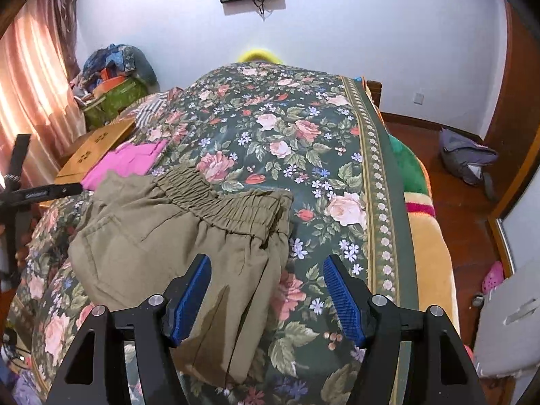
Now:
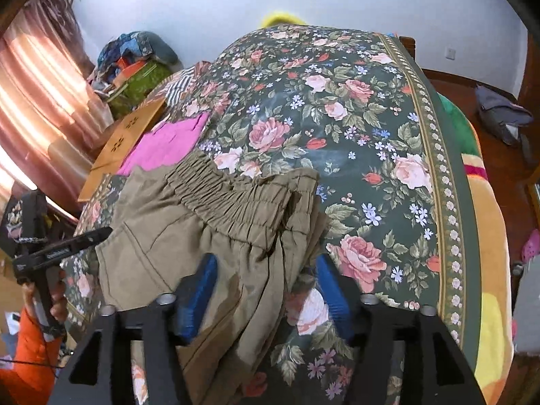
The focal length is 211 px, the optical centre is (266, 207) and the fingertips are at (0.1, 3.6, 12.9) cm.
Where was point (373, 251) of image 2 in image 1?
[294, 282]
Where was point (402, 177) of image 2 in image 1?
[335, 215]
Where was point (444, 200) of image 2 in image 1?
[379, 237]
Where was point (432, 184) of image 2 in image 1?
[368, 221]
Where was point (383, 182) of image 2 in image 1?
[315, 219]
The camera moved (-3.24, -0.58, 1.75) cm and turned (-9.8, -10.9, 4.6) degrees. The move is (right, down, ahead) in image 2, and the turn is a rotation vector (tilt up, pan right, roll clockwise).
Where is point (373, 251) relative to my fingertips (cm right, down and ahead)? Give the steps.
Match in image 1: (294, 282)
Lens distortion: too large to triangulate
Depth ≈ 17.7 cm
Right of the camera ≈ 10.1 cm
Down from the camera ≈ 4.1 cm
From the fingertips = (right, down, depth) - fingertips = (10.1, 4.1, 17.7) - (0.1, 3.6, 12.9) = (10.0, 0.5, 4.8) cm
Would the fingertips close on that exact spot? no
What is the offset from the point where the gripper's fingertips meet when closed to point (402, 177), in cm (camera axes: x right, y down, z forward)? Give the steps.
Match in image 1: (335, 215)
Lens distortion: too large to triangulate
Depth ≈ 21.7 cm
Right of the camera ≈ 16.7 cm
Down from the camera ≈ -3.6 cm
From the fingertips = (right, down, depth) - fingertips = (16.7, -3.6, 21.7) - (0.1, 3.6, 12.9) = (16.6, -7.2, 8.8) cm
Would the fingertips close on that exact spot? no
